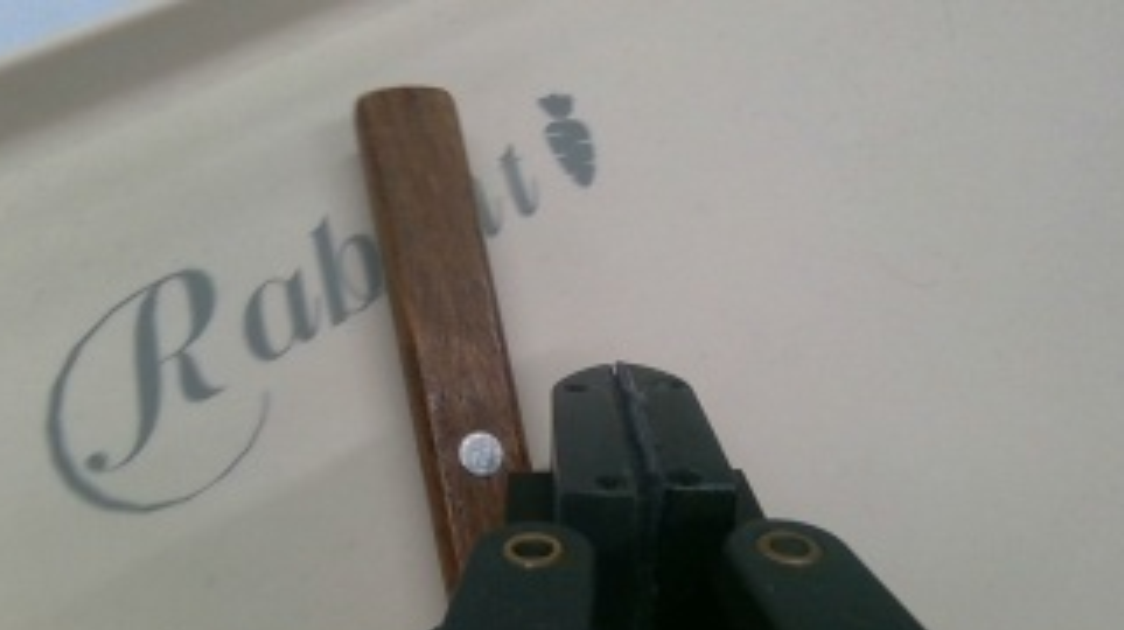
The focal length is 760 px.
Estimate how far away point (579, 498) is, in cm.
7.6
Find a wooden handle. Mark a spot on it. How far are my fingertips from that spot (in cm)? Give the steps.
Where the fingertips would meet: at (604, 463), depth ≈ 11.2 cm
Wooden handle: at (439, 288), depth ≈ 11.2 cm
Forward = object depth − fingertip depth = 11.2 − 11.2 = 0.0 cm
Right of the fingertips ≈ -2.4 cm
Down from the fingertips ≈ -2.6 cm
Distance = √(forward² + right² + down²) = √(0.0² + (-2.4)² + (-2.6)²) = 3.5 cm
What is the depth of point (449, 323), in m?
0.110
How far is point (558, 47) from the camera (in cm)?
14.3
